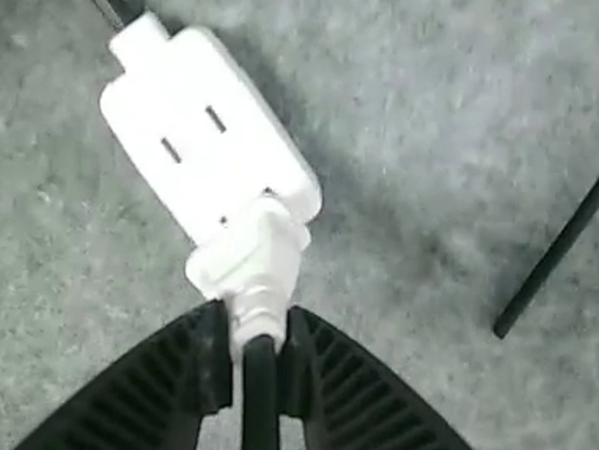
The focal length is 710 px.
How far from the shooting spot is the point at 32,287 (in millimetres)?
184

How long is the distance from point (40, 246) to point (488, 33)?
0.401ft

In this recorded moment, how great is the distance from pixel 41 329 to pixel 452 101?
0.398 ft

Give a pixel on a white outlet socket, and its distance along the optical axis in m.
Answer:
[205,143], 0.154 m

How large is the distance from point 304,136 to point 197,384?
80 mm

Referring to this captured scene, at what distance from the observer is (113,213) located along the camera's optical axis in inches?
7.03

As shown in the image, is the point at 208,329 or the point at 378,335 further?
the point at 378,335

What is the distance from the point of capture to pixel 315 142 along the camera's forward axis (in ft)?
0.57

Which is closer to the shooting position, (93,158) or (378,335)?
(93,158)

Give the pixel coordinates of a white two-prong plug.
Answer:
(247,258)

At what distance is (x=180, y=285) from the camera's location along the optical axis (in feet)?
0.61

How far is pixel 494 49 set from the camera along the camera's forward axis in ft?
0.55

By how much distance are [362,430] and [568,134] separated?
11.1cm

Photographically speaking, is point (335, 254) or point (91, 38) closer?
point (91, 38)

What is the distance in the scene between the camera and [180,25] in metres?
0.16

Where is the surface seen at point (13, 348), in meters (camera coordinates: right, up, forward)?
(-0.076, -0.033, 0.190)

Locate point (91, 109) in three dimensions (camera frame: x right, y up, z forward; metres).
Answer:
(-0.050, 0.028, 0.169)

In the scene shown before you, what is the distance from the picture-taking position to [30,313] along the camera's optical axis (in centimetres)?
18.7

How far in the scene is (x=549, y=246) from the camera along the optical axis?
18.7 cm
